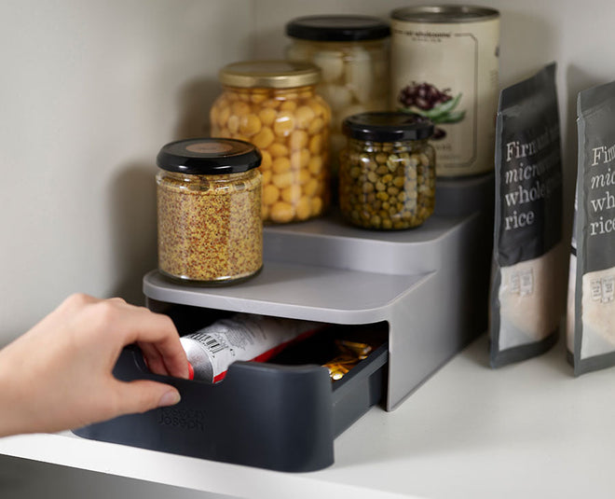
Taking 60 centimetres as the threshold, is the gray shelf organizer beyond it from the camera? yep
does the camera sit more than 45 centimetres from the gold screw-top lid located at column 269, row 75 yep
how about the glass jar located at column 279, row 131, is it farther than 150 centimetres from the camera nope
